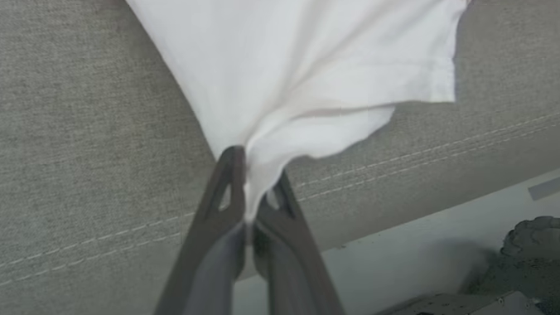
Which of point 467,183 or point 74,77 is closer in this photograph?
point 74,77

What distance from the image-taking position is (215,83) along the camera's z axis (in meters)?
0.145

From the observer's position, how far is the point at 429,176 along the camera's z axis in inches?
9.31

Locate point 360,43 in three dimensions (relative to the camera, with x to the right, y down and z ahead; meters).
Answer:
(0.032, -0.046, 0.162)

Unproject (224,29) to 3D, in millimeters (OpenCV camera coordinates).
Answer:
(-21, -49, 151)

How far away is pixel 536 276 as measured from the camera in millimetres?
548

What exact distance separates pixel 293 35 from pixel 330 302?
0.115 metres

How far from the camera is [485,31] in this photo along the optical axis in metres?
0.226

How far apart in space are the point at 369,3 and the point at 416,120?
0.243 ft

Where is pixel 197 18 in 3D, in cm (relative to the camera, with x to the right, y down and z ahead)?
(-3.1, -5.3, 14.9)

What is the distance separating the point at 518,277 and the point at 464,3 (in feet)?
1.606

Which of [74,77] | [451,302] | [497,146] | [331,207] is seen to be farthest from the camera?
[451,302]

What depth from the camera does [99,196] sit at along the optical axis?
0.151 metres

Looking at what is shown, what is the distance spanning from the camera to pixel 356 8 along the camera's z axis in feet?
0.554

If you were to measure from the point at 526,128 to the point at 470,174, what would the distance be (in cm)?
4.4

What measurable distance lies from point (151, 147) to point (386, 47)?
10.4 centimetres

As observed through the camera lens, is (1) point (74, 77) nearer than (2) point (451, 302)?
Yes

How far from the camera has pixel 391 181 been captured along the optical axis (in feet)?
0.735

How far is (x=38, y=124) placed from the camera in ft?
0.471

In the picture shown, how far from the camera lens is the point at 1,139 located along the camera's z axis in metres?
0.139

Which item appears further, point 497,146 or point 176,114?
point 497,146

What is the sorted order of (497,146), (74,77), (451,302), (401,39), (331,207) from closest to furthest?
(74,77) < (401,39) < (331,207) < (497,146) < (451,302)

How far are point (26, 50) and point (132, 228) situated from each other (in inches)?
3.18
